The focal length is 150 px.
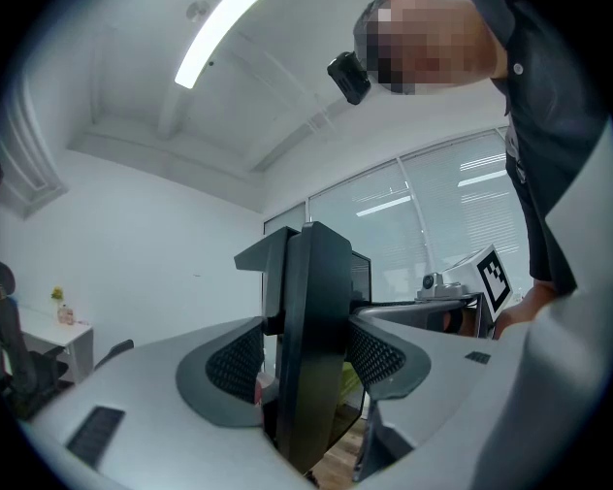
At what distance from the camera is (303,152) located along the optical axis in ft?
6.82

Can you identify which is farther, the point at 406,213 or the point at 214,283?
the point at 214,283

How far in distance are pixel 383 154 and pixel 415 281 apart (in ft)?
4.00

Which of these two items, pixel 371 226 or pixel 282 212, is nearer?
pixel 371 226

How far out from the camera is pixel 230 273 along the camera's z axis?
1829 mm

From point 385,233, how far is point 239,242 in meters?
1.86

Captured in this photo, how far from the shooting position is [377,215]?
121.5cm

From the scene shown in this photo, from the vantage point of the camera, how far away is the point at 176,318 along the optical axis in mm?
1192

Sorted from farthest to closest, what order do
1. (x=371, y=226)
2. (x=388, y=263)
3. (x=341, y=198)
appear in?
(x=341, y=198) → (x=371, y=226) → (x=388, y=263)

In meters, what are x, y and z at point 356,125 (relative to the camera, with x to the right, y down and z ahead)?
(0.633, -1.515, 1.507)

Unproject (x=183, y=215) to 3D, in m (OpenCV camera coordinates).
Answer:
(-1.526, -0.367, 1.493)

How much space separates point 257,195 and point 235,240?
1069 millimetres

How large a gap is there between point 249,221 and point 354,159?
67.97 inches

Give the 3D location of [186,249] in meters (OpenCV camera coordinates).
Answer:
(-1.431, 0.056, 1.465)

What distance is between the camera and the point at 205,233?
1674 millimetres

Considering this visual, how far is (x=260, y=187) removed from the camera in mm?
2677

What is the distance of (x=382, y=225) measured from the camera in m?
1.17

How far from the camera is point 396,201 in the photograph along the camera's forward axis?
3.677ft

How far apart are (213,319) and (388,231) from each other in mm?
2134

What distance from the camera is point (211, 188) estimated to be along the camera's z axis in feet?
6.46

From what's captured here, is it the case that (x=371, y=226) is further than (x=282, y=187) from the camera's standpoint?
No

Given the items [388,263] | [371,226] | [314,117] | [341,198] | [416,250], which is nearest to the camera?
[416,250]

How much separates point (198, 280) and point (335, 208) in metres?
1.80
